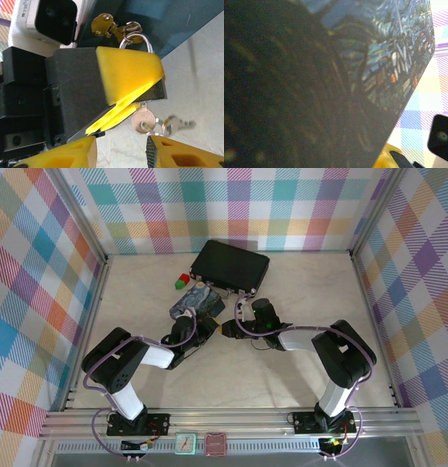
Prompt: How far off is the key @ (143, 118) from whoever took this picture?
Response: The depth of the key @ (143, 118) is 4.8 in.

Prompt: how about the point at (45, 60), is it farther than 3 in from the camera
Write 1 for yes and 0 for no.
Response: 1

Prompt: Which has the larger distance to the camera, the point at (80, 118) or the point at (158, 50)?
Response: Out of the point at (80, 118) and the point at (158, 50), the one further from the camera is the point at (158, 50).

Prompt: How far are the key @ (143, 118) and the point at (91, 156) from each other?
Response: The 3D distance between the key @ (143, 118) and the point at (91, 156) comes to 2.1 in.

Prompt: With the point at (91, 156) as zero, what's the depth of the point at (11, 42)?
Response: Relative to the camera, the point at (11, 42) is deeper than the point at (91, 156) by 2.1 in.

Prompt: How far do you reckon the point at (45, 60) is from the point at (140, 48)?
Response: The distance from the point at (45, 60) to the point at (140, 48) is 3.1 in.

